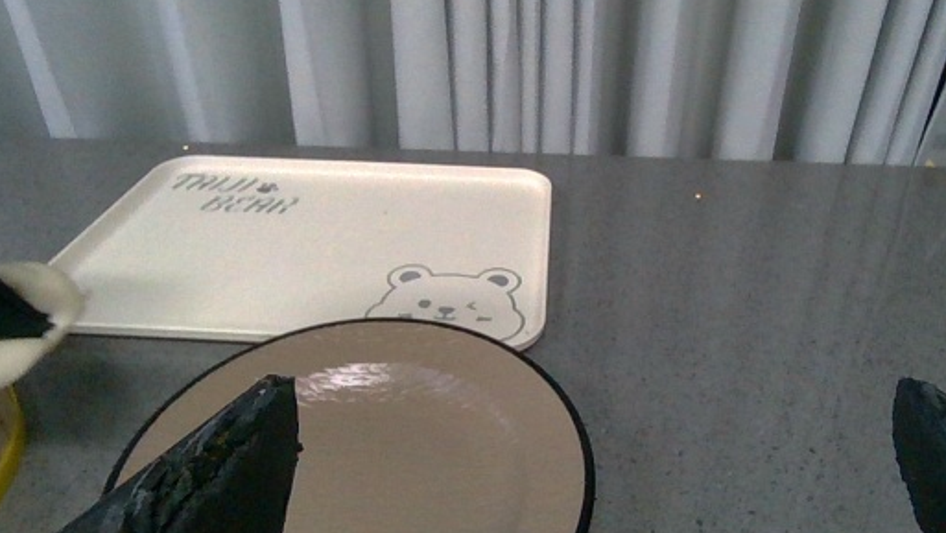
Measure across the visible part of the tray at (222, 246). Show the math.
Actual span: about 37.2 cm
Opposite edges: (73, 242), (547, 261)
Span in the image = sqrt((547 - 73)^2 + (261 - 242)^2) = 474 px
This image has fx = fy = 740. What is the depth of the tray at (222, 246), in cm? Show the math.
Distance from the camera = focal length * actual span / span in the image = 740 * 37.2 / 474 = 58.1 cm
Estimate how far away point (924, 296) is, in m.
0.55
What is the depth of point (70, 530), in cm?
6.9
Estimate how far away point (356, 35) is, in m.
0.72
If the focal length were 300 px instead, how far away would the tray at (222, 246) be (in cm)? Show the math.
Distance from the camera = focal length * actual span / span in the image = 300 * 37.2 / 474 = 23.5 cm
